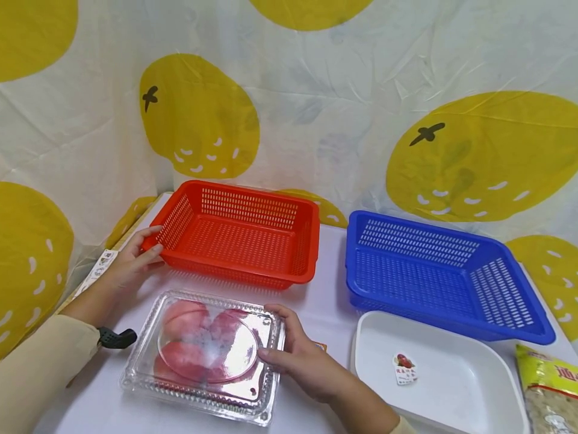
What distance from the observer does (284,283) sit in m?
0.597

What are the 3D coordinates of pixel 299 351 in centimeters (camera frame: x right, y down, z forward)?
(1.5, 21.4, 41.2)

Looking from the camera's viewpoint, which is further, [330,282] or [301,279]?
[330,282]

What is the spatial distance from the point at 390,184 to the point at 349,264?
243mm

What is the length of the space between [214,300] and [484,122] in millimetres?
599

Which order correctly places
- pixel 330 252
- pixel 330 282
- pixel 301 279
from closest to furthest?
pixel 301 279, pixel 330 282, pixel 330 252

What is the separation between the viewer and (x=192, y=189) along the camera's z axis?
700 mm

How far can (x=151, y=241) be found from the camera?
1.799 ft

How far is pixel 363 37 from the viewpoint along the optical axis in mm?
491

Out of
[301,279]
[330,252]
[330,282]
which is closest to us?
[301,279]

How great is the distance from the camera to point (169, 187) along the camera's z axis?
2.653 ft

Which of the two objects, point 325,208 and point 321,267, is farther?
point 325,208

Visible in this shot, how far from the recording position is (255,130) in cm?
62.9

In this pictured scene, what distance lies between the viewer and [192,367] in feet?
1.327

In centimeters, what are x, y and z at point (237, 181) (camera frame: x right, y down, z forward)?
(-13.7, -10.6, 73.9)

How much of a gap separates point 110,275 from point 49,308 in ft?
0.549

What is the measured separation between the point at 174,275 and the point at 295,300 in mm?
275

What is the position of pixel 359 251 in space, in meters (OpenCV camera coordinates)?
(0.175, 0.095, 0.736)

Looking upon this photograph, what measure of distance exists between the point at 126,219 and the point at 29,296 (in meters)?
0.271

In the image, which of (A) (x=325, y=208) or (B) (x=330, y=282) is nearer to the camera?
(B) (x=330, y=282)

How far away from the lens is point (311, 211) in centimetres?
69.2

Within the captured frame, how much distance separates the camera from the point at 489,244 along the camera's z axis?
0.702 meters

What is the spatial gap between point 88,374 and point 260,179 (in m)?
0.562
